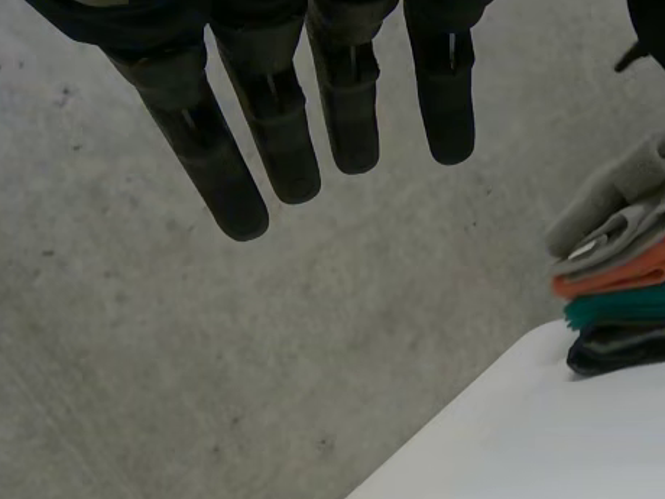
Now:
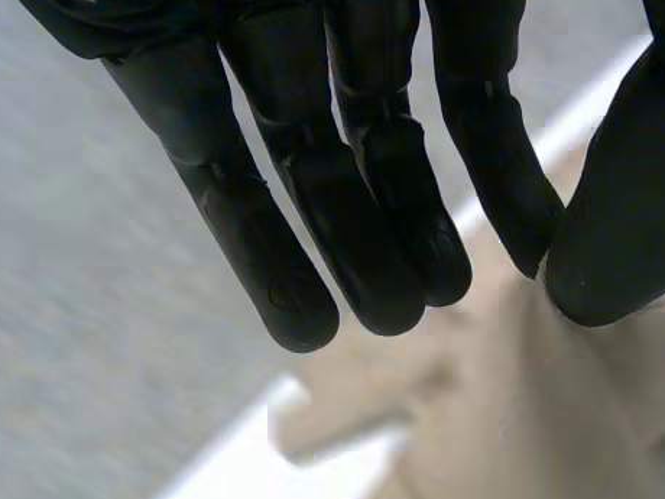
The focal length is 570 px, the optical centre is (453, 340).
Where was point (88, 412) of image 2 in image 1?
out of view
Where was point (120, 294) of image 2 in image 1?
out of view
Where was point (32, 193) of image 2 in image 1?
out of view
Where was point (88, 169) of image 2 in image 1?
out of view
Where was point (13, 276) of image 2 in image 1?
out of view
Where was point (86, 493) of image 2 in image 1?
out of view
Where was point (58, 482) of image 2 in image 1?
out of view
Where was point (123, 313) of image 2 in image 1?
out of view
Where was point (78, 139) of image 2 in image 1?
out of view
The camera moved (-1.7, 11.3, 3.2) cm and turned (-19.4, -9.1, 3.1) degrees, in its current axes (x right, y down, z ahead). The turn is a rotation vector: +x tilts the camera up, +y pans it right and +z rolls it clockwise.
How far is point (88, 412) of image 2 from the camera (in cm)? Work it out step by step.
In image 1: out of view, so can't triangulate
Depth ≈ 58.2 cm
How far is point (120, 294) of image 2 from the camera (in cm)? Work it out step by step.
In image 1: out of view, so can't triangulate
Depth ≈ 58.5 cm
